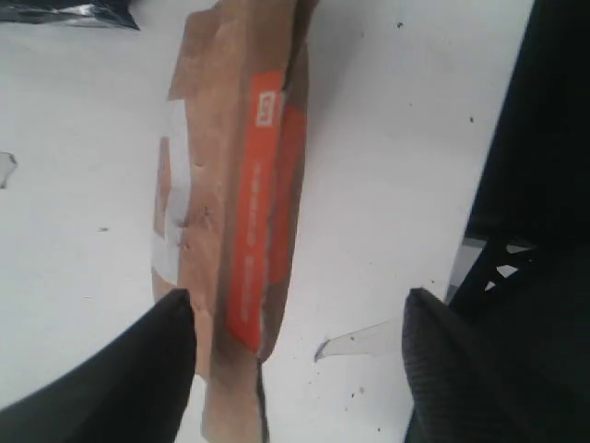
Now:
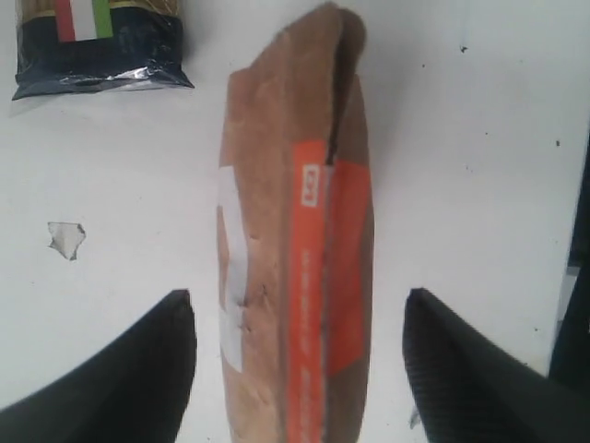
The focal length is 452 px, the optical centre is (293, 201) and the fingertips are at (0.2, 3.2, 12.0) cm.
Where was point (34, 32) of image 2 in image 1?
out of view
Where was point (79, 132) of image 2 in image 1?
[19, 62]
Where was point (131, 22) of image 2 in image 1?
out of view
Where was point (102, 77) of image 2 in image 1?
[47, 9]
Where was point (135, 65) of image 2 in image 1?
[83, 1]
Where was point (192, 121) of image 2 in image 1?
[136, 63]
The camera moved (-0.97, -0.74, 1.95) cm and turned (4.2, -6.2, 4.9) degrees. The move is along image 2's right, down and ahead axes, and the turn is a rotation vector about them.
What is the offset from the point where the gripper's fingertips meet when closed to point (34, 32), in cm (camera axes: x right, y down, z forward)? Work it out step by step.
Same point in image 1: out of view, so can't triangulate
Depth ≈ 24.9 cm
Right of the camera ≈ -14.1 cm
Down from the camera ≈ -9.1 cm
Offset = (right, down, depth) - fingertips = (-14.1, -9.1, 24.9) - (0.2, 3.2, 12.0) = (-14.3, -12.3, 12.9) cm
Between the fingers? no
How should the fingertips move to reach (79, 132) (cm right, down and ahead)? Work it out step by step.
Same point in image 1: (19, 62)
Lens distortion: small
Without the rotation = (19, 62) rotated by (-4.2, 6.2, -4.9) degrees = (77, 124)
Parallax in y = 124 - 132 = -8 px, too small to triangulate
Depth ≈ 26.9 cm
Right of the camera ≈ -12.6 cm
Down from the camera ≈ -4.0 cm
Offset = (right, down, depth) - fingertips = (-12.6, -4.0, 26.9) - (0.2, 3.2, 12.0) = (-12.8, -7.2, 14.9) cm
Between the fingers? no
